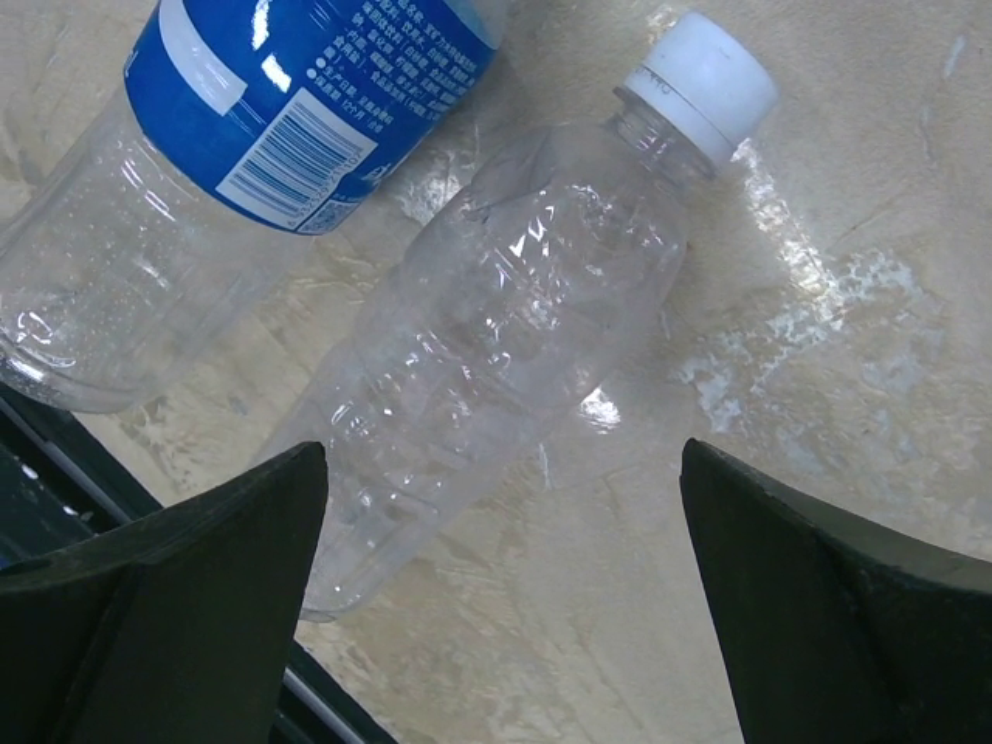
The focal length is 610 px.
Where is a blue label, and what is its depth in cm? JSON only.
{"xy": [287, 104], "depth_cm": 13.0}
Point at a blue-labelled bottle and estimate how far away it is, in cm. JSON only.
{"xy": [259, 115], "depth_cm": 13.1}
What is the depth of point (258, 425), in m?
0.243
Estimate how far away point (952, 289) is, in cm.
17.7
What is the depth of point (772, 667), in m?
0.097
